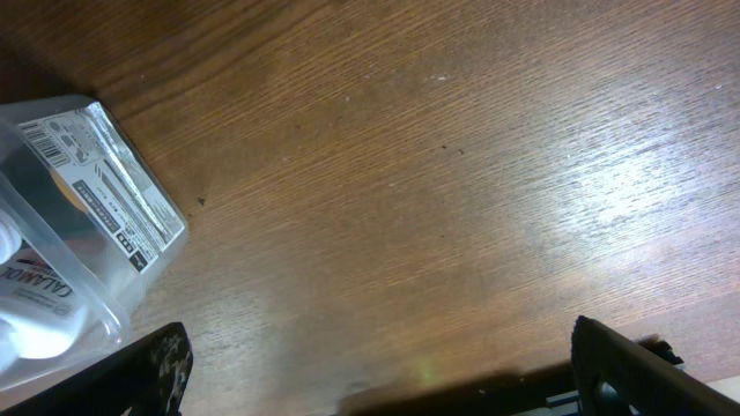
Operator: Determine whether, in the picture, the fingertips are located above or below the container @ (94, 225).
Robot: Below
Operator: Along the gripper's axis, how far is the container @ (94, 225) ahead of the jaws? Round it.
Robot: Approx. 10 centimetres
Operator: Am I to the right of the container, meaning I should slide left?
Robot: Yes
